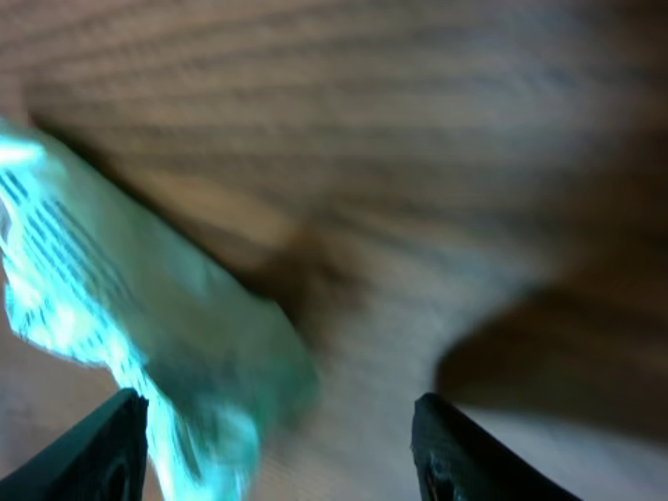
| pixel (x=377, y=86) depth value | 8.0cm |
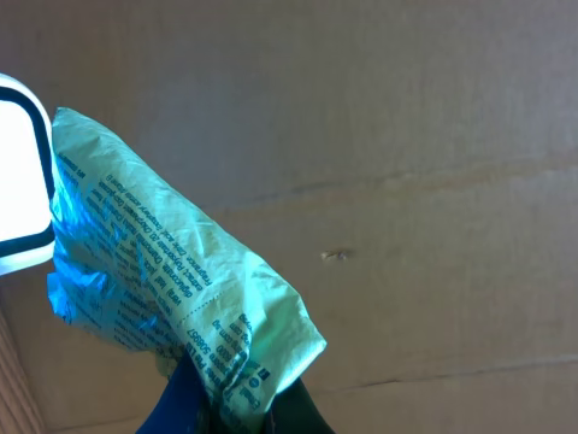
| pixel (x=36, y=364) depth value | 26.0cm |
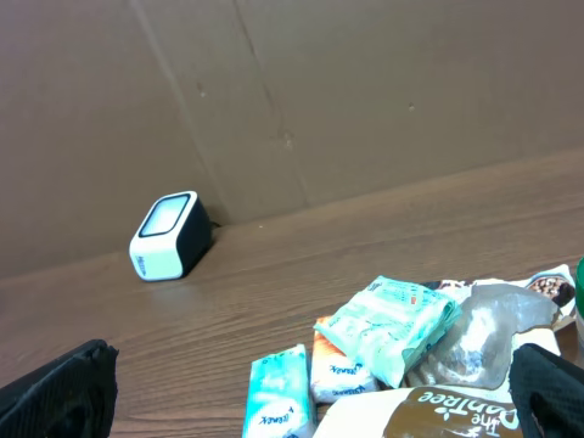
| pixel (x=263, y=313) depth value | 43.9cm |
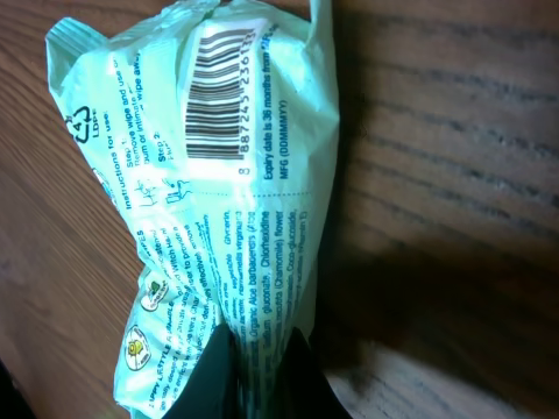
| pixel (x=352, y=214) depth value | 8.9cm |
